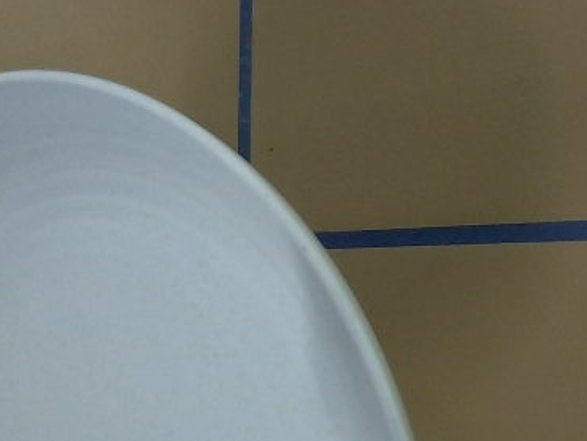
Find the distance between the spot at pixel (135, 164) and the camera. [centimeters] 18.7 centimeters
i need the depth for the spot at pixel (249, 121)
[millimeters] 470 millimeters
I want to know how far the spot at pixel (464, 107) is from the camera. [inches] 15.3 inches
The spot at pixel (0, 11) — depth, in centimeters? 61.5 centimeters
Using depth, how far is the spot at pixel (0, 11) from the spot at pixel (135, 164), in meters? 0.497 meters
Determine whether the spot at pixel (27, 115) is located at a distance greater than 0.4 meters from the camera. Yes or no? No
